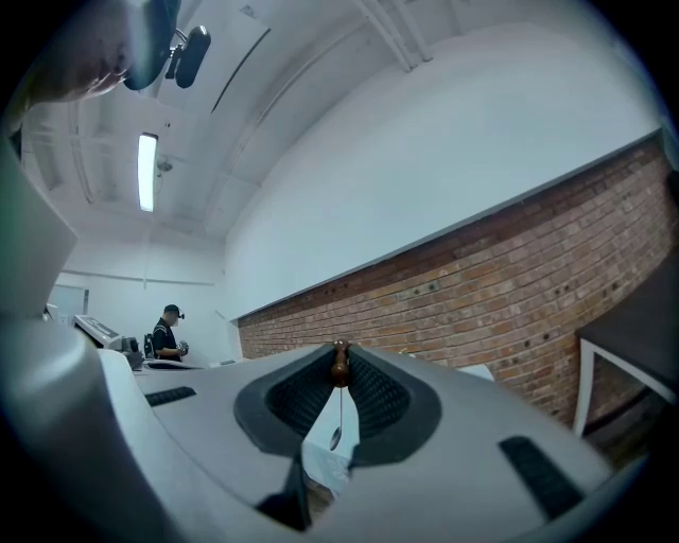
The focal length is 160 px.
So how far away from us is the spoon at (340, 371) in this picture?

8.7 cm

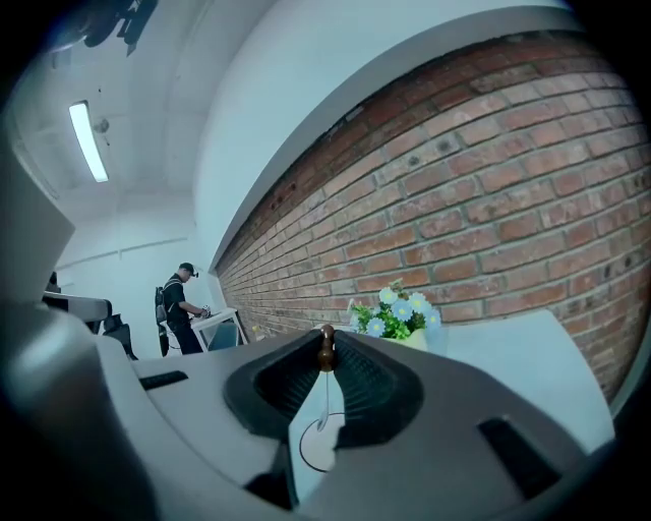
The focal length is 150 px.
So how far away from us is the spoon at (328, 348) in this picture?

9.6 cm

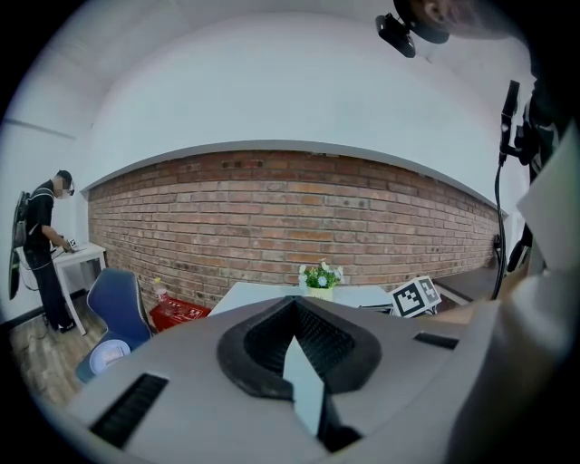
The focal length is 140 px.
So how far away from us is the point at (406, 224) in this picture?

64.8 cm

